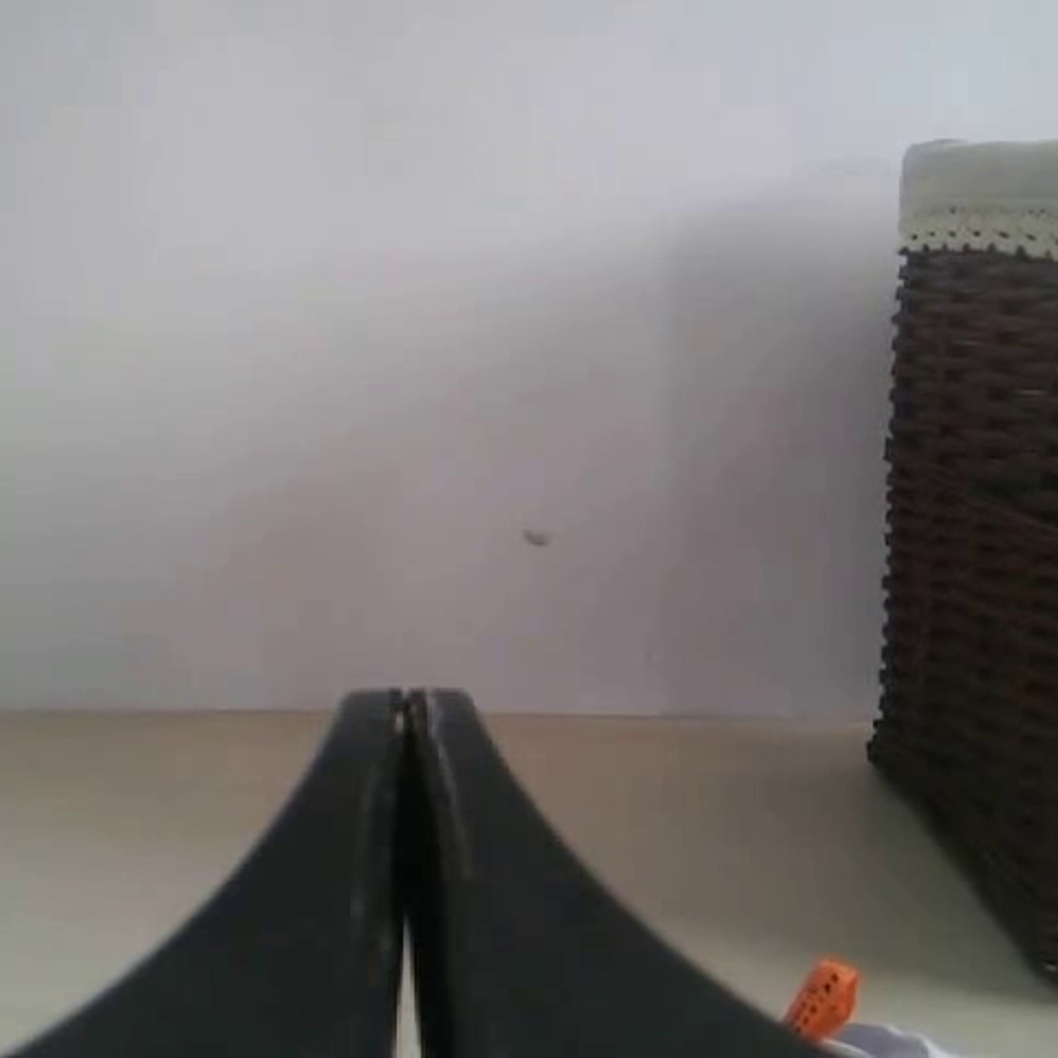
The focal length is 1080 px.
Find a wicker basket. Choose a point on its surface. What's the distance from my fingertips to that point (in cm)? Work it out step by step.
Where the fingertips would meet: pixel (414, 769), depth ≈ 12.0 cm
Wicker basket: pixel (1003, 574), depth ≈ 50.6 cm
Ahead = object depth − fingertip depth = 50.6 − 12.0 = 38.6 cm
Right of the fingertips ≈ 27.8 cm
Down from the fingertips ≈ 1.2 cm
Total distance = √(ahead² + right² + down²) = √(38.6² + 27.8² + 1.2²) = 47.6 cm
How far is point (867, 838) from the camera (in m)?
0.59
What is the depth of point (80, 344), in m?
0.65
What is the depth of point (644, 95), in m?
0.62
